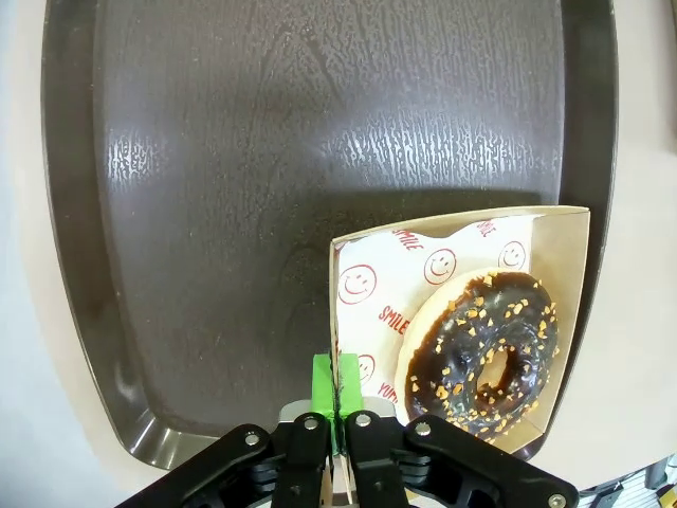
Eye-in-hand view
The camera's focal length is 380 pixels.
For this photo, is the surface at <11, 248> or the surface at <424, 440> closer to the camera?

the surface at <424, 440>

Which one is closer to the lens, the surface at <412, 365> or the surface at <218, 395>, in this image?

the surface at <412, 365>

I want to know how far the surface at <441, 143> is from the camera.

6.8in

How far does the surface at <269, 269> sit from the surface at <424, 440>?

4.9in

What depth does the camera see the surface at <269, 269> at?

7.7in

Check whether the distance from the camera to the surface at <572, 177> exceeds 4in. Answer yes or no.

yes

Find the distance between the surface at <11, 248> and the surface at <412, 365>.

10.4in

